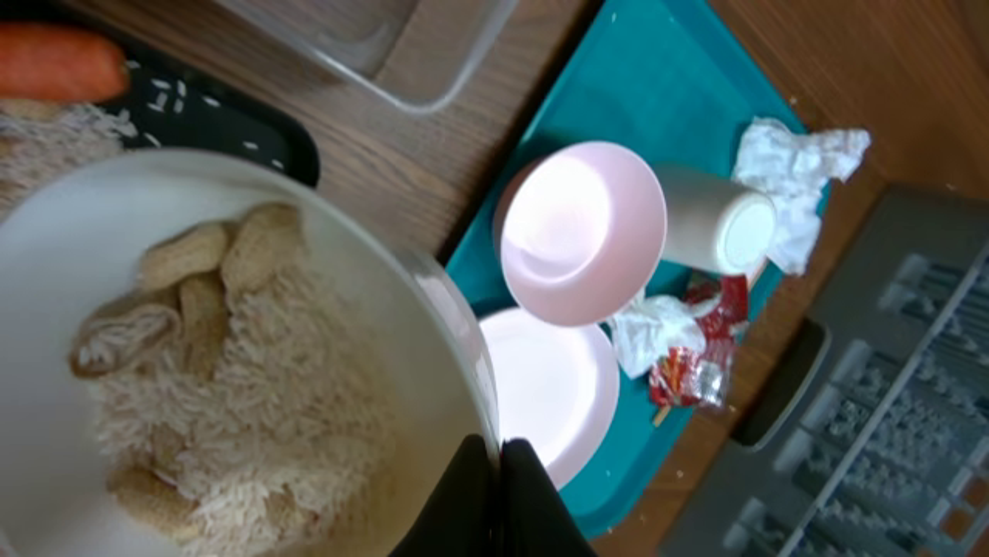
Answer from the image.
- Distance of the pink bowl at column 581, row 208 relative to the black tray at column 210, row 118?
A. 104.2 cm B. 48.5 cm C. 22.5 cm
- C
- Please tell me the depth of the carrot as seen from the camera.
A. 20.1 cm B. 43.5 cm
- A
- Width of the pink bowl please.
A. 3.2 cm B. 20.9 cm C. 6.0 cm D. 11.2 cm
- D
